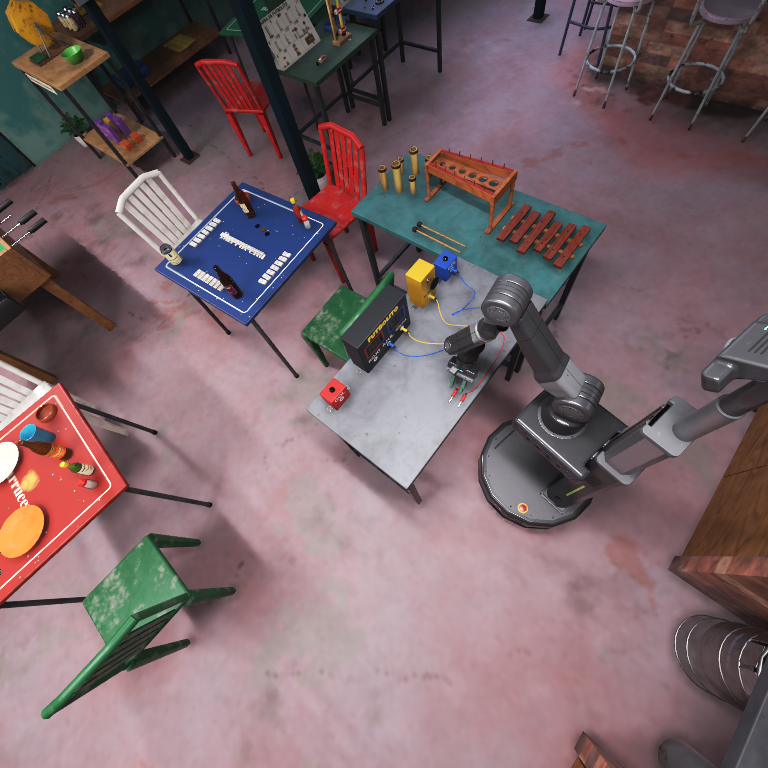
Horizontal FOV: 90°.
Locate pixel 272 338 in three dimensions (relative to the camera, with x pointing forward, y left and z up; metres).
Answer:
(2.794, 0.816, 0.333)

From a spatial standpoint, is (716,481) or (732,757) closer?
(732,757)

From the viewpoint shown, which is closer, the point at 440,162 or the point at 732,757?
the point at 732,757

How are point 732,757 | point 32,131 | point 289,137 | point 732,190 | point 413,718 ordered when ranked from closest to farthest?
point 732,757
point 413,718
point 289,137
point 732,190
point 32,131

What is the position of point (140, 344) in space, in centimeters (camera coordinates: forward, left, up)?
(297.1, 189.6, 30.8)

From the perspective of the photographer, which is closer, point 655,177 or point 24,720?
point 24,720

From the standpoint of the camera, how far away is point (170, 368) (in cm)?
283.0

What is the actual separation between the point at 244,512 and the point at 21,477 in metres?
1.054

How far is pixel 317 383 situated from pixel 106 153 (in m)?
3.415

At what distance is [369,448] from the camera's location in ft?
4.893

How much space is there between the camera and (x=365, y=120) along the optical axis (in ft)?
12.010

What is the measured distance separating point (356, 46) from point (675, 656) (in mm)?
4229

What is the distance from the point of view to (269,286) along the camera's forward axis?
201.8 cm

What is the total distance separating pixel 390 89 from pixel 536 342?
3.992 m

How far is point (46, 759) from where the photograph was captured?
6.394ft

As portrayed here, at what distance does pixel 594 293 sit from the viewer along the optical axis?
2.527m

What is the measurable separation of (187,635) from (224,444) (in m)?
1.063

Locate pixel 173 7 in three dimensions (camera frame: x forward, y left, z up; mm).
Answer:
(4452, 2456, 4392)

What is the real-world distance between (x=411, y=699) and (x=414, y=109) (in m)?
4.476

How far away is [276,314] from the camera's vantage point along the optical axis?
2.878 meters

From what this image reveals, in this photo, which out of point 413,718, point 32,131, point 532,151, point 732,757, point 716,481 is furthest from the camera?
point 32,131

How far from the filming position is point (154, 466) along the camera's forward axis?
2.524 metres

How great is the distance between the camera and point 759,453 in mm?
1759
